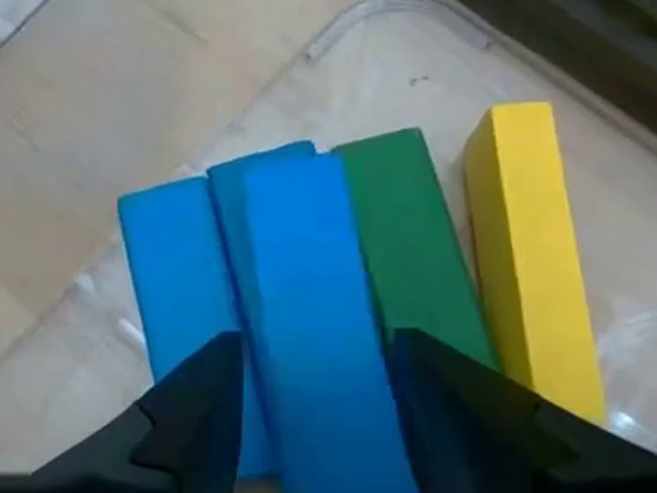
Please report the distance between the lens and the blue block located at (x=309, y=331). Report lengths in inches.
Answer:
The z-distance from the camera to the blue block located at (x=309, y=331) is 5.0 in.
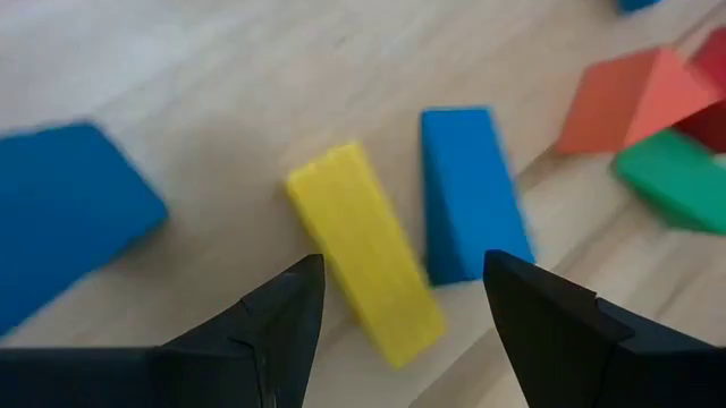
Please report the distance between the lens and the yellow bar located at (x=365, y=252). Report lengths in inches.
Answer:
The z-distance from the camera to the yellow bar located at (x=365, y=252) is 4.3 in.
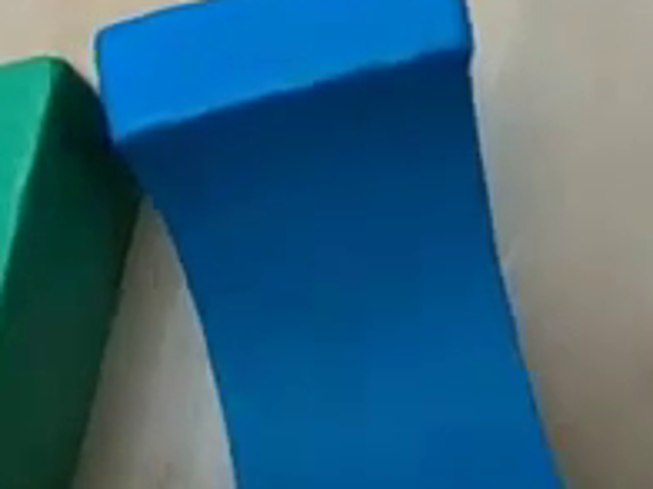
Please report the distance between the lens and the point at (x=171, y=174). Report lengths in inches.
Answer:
The z-distance from the camera to the point at (x=171, y=174) is 3.6 in.
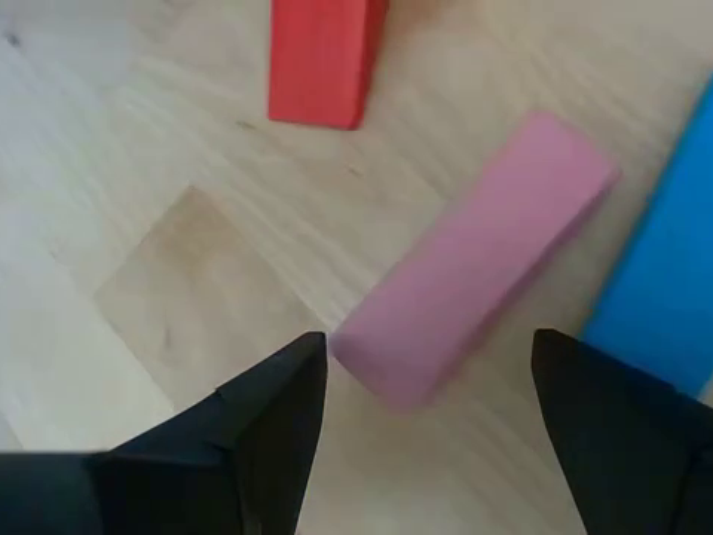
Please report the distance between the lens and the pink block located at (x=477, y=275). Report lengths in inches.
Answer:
The z-distance from the camera to the pink block located at (x=477, y=275) is 4.4 in.
